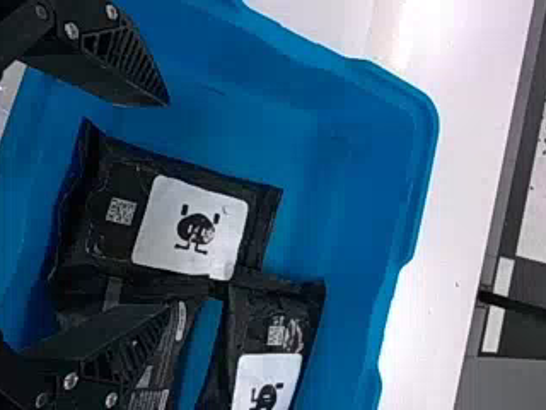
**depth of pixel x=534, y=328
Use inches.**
65.2 inches

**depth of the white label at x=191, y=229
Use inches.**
9.9 inches

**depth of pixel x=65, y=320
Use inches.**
8.6 inches

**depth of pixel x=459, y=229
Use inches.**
14.7 inches

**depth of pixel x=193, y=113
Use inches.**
10.3 inches

